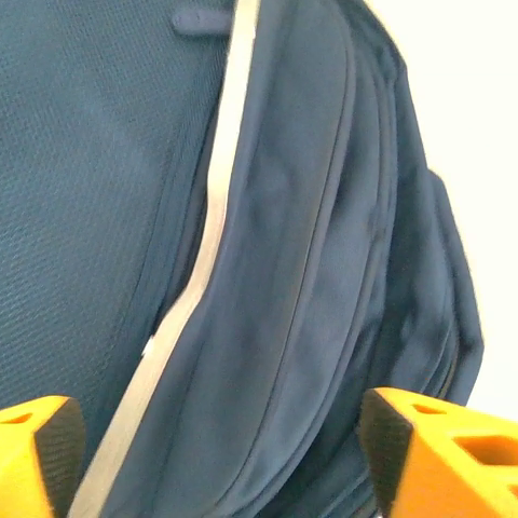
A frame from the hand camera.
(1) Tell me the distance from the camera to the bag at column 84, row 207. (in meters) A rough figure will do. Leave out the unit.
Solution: 0.16
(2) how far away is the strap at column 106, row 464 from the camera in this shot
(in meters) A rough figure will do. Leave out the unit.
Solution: 0.13
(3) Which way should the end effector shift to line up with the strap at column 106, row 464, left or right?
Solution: left
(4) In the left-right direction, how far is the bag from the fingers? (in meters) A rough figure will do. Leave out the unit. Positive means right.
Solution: -0.05
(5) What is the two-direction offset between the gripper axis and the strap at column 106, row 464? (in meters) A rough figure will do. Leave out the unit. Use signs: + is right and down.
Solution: [-0.04, 0.05]
